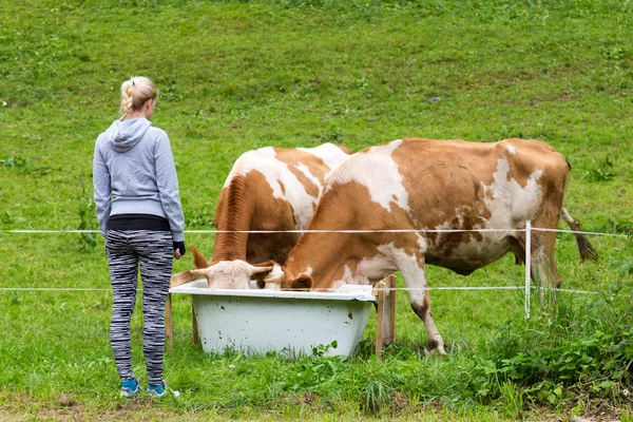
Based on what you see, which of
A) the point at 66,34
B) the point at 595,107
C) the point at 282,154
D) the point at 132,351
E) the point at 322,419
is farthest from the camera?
the point at 66,34

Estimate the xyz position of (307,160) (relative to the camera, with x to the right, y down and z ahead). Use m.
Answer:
(-0.11, -0.61, 21.97)

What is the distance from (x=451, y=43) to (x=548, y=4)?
18.1 feet

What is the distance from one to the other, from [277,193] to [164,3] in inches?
1426

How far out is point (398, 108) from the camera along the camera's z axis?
4159cm

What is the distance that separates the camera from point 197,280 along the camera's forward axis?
17094mm

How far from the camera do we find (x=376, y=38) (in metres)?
49.7

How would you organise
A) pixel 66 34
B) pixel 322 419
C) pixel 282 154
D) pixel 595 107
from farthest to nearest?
pixel 66 34, pixel 595 107, pixel 282 154, pixel 322 419

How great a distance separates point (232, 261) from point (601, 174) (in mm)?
15854

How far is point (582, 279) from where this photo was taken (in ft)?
75.7

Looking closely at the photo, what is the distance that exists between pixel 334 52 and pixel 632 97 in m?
9.84

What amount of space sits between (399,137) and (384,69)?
31.5 ft

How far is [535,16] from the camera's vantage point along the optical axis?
51.1m

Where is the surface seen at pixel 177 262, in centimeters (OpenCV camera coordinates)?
(-197, 73, 2553)

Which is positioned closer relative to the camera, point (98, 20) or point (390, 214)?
point (390, 214)

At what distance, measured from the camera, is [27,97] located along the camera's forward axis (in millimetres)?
44281

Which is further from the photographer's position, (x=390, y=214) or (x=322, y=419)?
(x=390, y=214)

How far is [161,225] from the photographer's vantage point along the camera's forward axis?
12562 millimetres

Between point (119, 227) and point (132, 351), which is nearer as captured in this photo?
point (119, 227)

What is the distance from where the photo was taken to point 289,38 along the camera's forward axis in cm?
4978

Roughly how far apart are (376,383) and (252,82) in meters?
32.8

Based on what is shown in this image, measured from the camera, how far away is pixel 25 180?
106ft

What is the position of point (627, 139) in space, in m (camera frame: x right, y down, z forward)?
(6.15, -1.41, 35.59)
